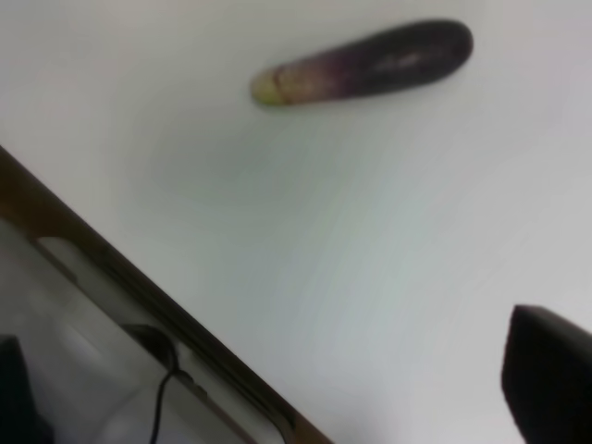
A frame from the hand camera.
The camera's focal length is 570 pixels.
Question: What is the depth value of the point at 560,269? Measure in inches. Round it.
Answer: It's roughly 15in from the lens.

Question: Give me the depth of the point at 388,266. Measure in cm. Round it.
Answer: Depth: 38cm.

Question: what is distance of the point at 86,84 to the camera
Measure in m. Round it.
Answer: I'd estimate 0.42m.

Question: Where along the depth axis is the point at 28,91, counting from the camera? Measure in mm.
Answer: Looks like 427mm.

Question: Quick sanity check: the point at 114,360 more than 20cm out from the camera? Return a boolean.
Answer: True

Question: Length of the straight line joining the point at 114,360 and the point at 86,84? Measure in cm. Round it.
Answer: approx 26cm

